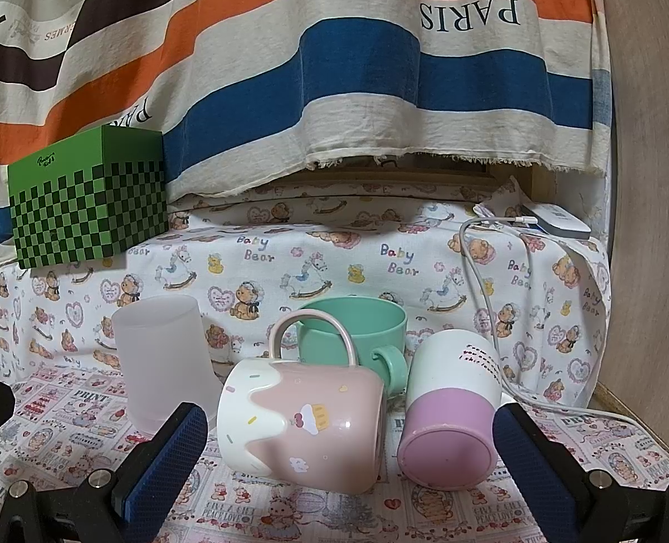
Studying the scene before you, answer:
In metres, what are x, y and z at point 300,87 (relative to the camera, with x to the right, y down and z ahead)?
(-0.028, -0.146, 0.242)

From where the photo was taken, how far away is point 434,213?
396mm

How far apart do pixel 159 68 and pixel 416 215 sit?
1.212 ft

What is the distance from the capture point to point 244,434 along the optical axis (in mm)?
172

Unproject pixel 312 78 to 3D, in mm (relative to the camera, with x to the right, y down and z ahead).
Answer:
(-17, -140, 219)

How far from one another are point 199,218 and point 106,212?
0.142m

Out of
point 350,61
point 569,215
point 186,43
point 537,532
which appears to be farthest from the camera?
point 569,215

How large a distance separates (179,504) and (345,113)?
28.6 centimetres

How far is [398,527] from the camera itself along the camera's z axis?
15.9 cm

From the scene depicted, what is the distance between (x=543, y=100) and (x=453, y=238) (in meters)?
0.181

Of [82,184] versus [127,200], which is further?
[127,200]

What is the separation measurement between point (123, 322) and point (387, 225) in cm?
25.7

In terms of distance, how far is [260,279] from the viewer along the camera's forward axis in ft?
1.024

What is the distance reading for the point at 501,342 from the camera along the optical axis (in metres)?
0.326

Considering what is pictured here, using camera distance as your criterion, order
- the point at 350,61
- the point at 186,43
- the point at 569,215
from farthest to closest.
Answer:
the point at 569,215 > the point at 186,43 > the point at 350,61

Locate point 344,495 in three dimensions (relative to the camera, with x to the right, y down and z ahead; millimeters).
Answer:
(5, 145, 188)

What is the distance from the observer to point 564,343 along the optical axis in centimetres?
32.8

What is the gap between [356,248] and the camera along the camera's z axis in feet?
0.994

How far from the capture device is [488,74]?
10.83 inches

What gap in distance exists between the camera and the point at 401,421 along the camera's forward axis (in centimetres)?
26.4

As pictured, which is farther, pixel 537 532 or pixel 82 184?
pixel 82 184

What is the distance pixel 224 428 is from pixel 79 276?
275 mm

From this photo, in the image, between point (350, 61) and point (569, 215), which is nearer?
point (350, 61)
